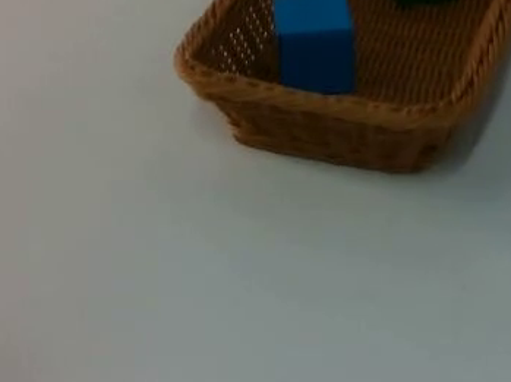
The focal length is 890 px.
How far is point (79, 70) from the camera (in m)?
0.67
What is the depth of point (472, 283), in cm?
51.7
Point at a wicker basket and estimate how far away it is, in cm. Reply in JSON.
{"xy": [425, 60], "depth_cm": 64.2}
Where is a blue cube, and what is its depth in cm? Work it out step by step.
Location: (312, 21)
Endpoints: (279, 46), (353, 40)
Size in the image = √((353 - 279)² + (46 - 40)²) = 74 px
True size ≈ 4.9 cm
Distance = focal length × true size / size in the image = 890 × 4.9 / 74 = 58.9 cm
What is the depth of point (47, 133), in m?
0.62
